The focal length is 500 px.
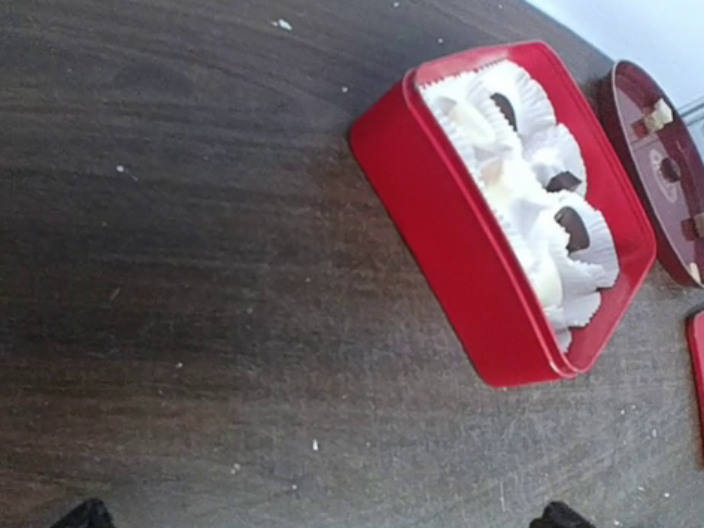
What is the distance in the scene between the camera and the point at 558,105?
356 millimetres

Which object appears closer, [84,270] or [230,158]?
[84,270]

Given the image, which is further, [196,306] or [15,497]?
[196,306]

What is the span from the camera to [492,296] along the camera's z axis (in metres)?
0.249

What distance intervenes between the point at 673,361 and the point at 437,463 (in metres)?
0.340

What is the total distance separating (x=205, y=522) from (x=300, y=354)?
8.7cm

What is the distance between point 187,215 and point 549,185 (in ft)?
0.844

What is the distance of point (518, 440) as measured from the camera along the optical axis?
0.287m

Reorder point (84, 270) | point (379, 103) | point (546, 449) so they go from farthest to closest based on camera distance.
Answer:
1. point (546, 449)
2. point (379, 103)
3. point (84, 270)

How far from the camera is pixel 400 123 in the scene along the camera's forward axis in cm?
24.4

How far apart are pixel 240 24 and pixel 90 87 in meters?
0.099

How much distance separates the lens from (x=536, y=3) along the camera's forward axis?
1.688 feet

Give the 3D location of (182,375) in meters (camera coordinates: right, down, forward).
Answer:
(-0.069, 0.046, 0.195)

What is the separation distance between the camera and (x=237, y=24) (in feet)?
0.857

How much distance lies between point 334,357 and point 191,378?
7.0 centimetres

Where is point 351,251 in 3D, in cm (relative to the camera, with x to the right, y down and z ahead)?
(0.0, -0.6, 25.8)

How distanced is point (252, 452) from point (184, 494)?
0.035 m

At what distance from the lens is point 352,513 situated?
0.217m

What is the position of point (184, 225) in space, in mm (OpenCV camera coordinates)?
(-74, -17, 213)

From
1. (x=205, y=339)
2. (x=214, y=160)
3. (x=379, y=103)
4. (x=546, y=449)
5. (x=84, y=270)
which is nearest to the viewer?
(x=84, y=270)

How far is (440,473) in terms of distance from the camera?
0.250m

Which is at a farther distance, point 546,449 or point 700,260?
point 700,260

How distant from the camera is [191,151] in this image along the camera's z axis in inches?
8.87
